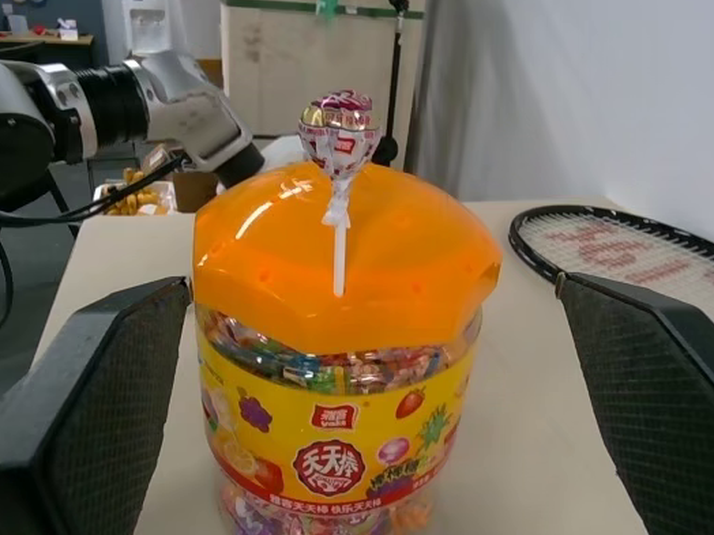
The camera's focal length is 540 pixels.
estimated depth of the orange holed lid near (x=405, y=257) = 214 mm.
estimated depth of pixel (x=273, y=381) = 224 mm.
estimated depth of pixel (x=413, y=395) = 232 mm.
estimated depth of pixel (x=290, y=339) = 209 mm.
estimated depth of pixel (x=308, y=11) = 1067 mm.
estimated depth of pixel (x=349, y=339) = 208 mm.
